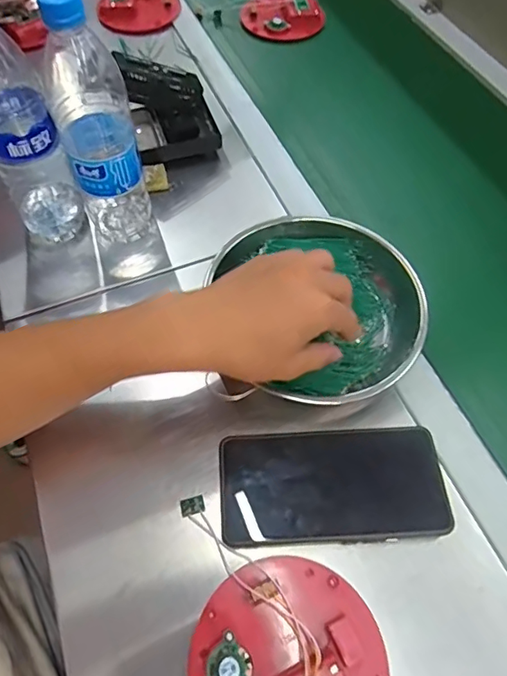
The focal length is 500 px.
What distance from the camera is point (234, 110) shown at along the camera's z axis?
0.659m

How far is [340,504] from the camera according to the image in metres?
0.374

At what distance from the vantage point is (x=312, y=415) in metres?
0.458

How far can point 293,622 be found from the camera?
32.9cm

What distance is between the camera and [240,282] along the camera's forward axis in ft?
1.170

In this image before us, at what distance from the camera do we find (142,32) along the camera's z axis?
2.329ft

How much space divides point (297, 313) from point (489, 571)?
222 millimetres

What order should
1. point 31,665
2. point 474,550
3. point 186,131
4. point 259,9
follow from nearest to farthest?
1. point 474,550
2. point 31,665
3. point 186,131
4. point 259,9

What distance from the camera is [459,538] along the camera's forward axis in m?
0.373

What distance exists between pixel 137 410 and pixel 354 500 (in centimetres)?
21.6

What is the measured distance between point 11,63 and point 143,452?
0.354 metres

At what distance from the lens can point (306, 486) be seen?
38.0cm

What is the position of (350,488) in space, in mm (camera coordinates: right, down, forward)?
(72, 110, 381)

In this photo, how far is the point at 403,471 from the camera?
387mm

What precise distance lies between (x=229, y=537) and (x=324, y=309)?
0.173m

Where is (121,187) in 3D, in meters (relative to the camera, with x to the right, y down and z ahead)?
(-0.120, -0.136, 0.441)

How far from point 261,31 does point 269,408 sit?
564 mm

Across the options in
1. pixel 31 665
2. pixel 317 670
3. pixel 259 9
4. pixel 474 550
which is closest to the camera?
pixel 317 670

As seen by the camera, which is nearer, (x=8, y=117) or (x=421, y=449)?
(x=421, y=449)

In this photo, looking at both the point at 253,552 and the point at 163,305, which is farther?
the point at 253,552

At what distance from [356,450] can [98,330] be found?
0.702 feet

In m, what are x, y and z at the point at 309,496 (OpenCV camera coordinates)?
(0.041, 0.115, 0.377)
